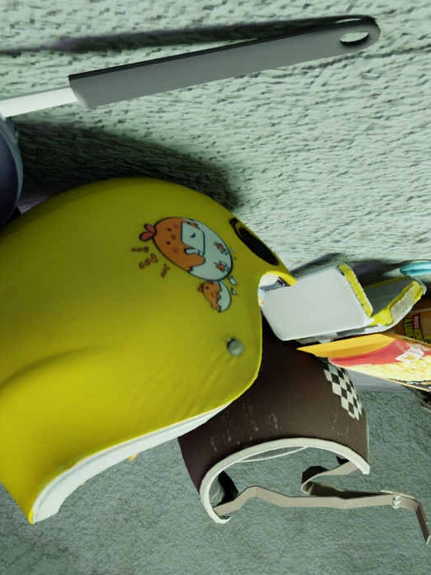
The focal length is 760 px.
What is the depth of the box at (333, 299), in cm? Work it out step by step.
Edge pixels: (262, 312), (424, 288)
Real size: about 16.3 cm
Apparent size = sqrt((424 - 262)^2 + (312 - 288)^2) = 164 px
Distance = focal length * real size / apparent size = 760 * 16.3 / 164 = 75.5 cm
